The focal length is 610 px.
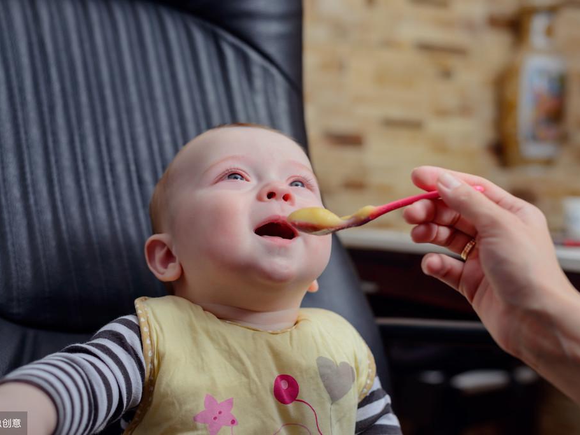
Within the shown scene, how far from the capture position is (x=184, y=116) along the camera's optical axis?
1.03m

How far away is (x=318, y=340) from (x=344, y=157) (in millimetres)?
967

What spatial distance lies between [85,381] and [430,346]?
0.89 metres

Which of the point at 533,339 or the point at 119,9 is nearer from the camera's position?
the point at 533,339

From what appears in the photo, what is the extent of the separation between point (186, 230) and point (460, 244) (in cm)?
33

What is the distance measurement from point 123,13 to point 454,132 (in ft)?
3.52

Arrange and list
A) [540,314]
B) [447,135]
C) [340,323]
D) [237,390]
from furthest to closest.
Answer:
[447,135] → [340,323] → [237,390] → [540,314]

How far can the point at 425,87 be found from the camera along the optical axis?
1740 millimetres

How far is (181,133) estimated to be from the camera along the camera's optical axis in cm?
102

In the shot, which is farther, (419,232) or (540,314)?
(419,232)

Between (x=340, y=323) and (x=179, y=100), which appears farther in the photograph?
(x=179, y=100)

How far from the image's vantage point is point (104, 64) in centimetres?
99

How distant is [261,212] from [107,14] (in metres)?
0.55

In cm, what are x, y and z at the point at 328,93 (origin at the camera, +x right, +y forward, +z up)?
(10, 162, 33)

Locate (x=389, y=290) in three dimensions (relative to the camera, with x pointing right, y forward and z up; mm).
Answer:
(226, 1384, -165)

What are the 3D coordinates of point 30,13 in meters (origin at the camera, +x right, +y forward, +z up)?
(-0.41, 0.95, 0.32)

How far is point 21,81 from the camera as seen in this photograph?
0.92 metres

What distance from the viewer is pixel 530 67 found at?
5.39ft

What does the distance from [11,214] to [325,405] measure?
1.66ft

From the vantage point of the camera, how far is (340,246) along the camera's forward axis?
39.7 inches

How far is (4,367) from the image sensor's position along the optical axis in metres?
0.73

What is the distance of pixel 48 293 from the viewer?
836mm

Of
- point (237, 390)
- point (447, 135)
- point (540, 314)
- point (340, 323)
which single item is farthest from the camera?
point (447, 135)
